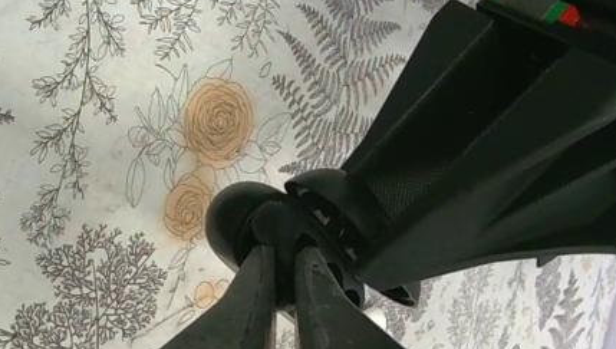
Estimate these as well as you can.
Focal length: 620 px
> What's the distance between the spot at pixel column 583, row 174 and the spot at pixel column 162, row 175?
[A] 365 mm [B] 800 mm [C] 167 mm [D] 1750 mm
C
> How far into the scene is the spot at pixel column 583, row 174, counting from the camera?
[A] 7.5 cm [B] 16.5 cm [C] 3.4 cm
B
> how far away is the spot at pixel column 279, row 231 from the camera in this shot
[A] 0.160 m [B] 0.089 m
A
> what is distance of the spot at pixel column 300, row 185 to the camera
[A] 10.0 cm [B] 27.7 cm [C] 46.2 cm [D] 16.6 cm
D
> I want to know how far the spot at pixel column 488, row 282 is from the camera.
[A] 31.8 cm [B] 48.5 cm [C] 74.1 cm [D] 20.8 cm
B
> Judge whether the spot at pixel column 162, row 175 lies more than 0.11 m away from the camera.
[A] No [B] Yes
B
